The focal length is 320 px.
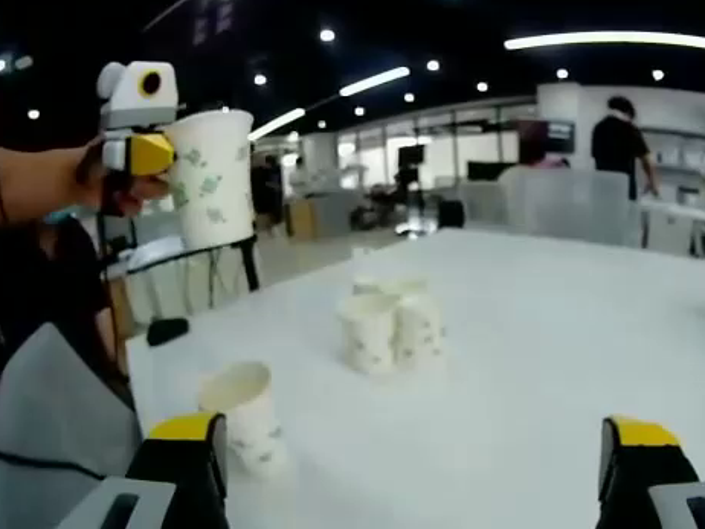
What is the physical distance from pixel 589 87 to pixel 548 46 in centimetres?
106.1

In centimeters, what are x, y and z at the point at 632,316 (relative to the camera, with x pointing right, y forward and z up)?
(45.9, 38.2, -8.4)

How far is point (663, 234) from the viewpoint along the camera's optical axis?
1.652m

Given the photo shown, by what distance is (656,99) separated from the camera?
2537 mm

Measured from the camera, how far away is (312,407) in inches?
13.11

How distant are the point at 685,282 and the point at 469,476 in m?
0.721

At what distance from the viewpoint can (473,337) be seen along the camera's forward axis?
429mm

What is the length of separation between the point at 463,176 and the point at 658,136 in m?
3.400

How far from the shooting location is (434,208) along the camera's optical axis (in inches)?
209.12

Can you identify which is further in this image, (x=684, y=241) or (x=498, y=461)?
(x=684, y=241)

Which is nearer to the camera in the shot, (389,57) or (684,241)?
(684,241)

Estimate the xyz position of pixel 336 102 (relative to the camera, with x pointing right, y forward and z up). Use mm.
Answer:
(-390, 5393, 2941)

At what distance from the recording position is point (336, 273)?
836 millimetres

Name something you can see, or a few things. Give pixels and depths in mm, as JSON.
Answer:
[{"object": "single cup", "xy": [249, 418], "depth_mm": 215}]

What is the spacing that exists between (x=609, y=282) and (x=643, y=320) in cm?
19.8

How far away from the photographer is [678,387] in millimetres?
204

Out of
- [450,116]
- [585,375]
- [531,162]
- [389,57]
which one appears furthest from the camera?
[450,116]

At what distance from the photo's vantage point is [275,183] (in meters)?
5.534
